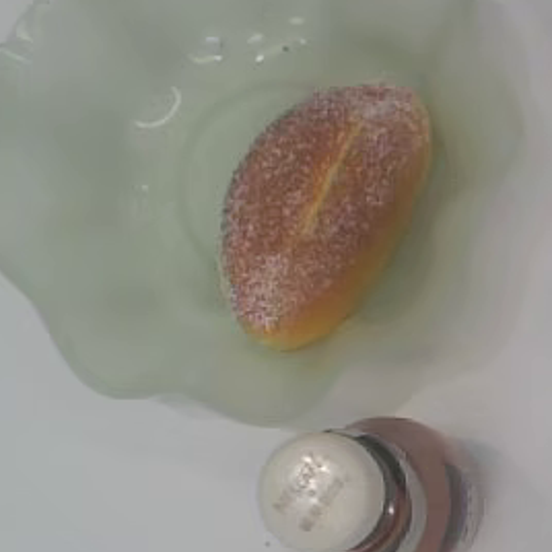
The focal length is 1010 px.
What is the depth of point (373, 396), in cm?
42.9
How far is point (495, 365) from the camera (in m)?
0.421
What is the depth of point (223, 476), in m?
0.437
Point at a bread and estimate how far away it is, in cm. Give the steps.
Position in the image: (326, 184)
Endpoints: (243, 325), (393, 86)
Size in the image = sqrt((393 - 243)^2 + (325 - 86)^2) = 282 px
Actual size: about 11.1 cm
Distance = focal length * actual size / size in the image = 1010 * 11.1 / 282 = 39.8 cm
